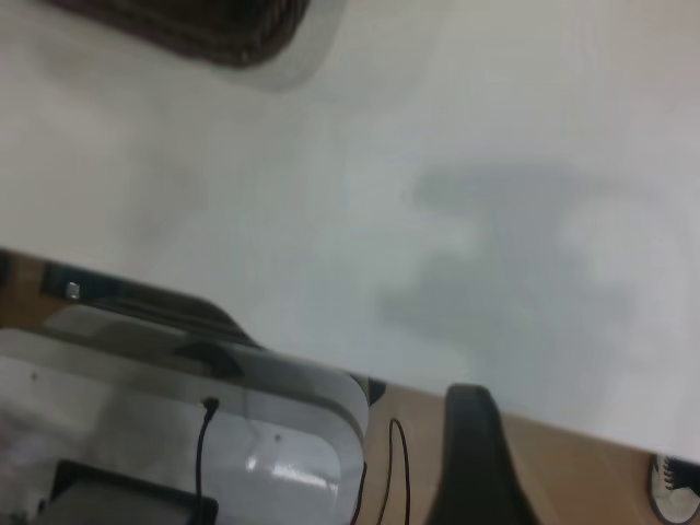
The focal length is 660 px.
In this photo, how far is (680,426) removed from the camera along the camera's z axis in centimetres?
44.1

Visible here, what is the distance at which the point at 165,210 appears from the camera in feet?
1.48

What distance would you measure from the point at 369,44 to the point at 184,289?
0.20m

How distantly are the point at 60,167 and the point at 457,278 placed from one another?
27.8 cm

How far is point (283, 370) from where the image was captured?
86.5 cm

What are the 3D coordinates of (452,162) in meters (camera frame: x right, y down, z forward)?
(0.070, -0.069, 0.434)

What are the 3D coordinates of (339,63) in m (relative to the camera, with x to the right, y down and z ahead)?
(-0.003, -0.132, 0.432)

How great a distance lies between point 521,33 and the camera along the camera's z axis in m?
0.42

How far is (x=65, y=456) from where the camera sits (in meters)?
0.78

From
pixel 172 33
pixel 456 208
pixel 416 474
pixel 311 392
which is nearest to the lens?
pixel 172 33

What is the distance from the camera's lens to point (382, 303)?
44.8 cm

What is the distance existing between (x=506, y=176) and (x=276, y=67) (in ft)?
0.55

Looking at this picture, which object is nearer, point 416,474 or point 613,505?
point 613,505

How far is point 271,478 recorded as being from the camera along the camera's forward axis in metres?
0.76

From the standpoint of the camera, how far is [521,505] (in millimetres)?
88

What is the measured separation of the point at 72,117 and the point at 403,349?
271mm

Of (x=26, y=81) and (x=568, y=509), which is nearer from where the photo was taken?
(x=26, y=81)

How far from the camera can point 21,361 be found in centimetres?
77.0

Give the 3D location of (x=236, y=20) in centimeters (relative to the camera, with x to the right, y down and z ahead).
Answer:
(-5.7, -13.3, 35.8)

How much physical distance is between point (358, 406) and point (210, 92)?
492 mm

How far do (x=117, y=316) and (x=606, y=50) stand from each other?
748 mm

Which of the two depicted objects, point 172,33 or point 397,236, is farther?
point 397,236

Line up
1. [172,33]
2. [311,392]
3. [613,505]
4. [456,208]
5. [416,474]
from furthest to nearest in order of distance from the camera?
[416,474] → [613,505] → [311,392] → [456,208] → [172,33]
